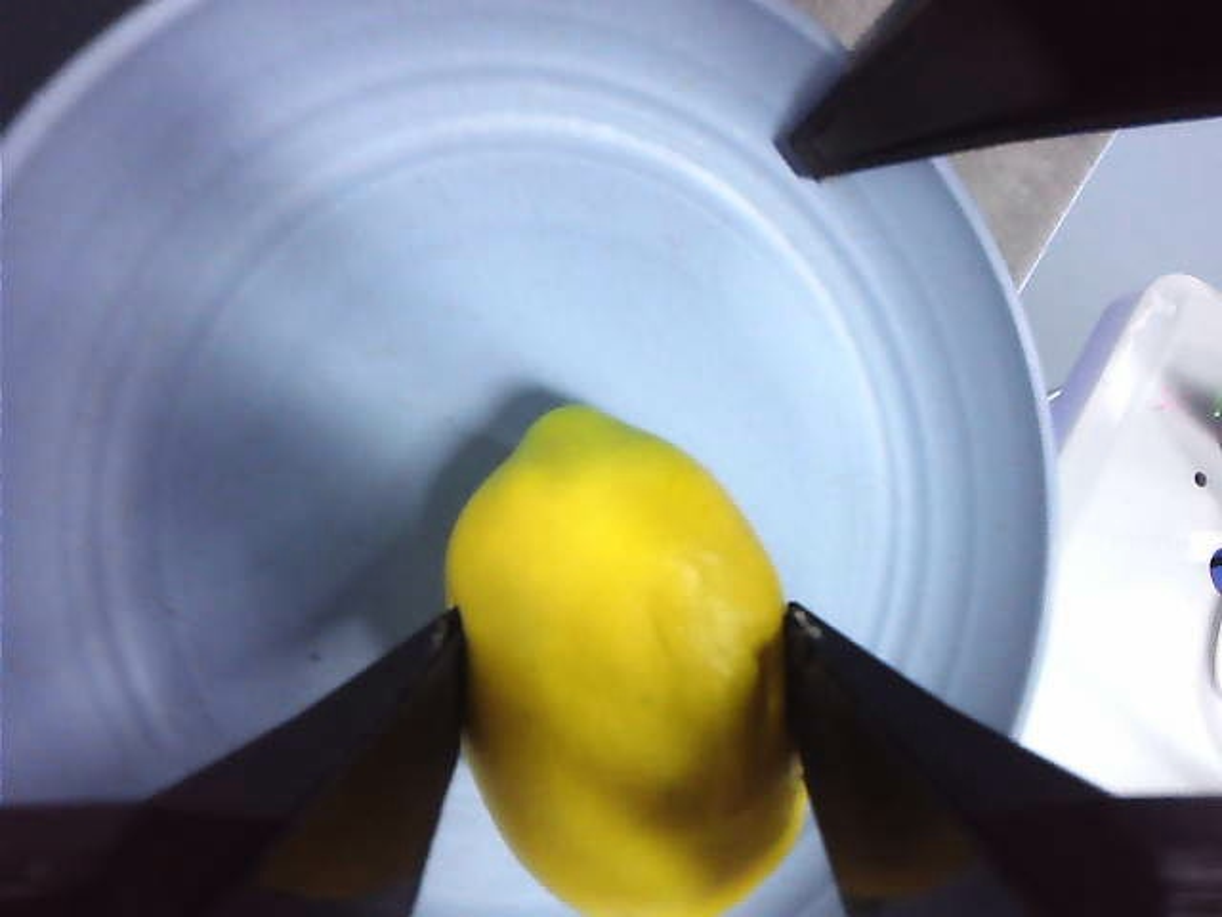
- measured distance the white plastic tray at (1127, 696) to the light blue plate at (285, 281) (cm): 32.3
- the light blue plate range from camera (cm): 15.2
